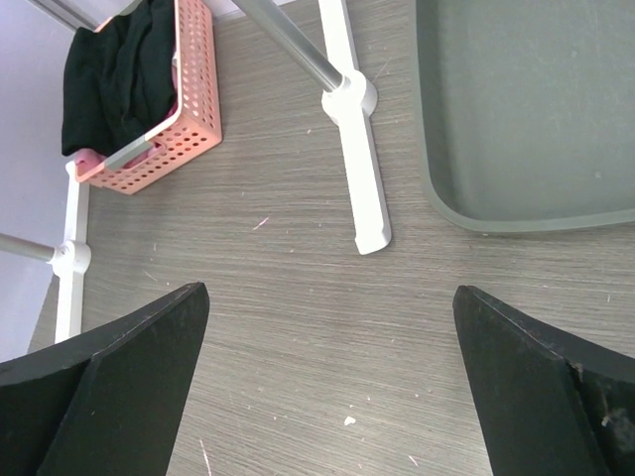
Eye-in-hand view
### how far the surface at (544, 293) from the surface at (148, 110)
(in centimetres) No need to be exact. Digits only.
52

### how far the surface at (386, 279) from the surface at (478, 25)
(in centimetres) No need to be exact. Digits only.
27

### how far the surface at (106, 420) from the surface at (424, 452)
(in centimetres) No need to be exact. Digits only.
32

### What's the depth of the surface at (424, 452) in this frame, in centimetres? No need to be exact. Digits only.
34

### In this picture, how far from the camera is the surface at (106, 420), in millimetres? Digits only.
87

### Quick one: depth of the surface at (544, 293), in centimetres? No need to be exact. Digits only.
33

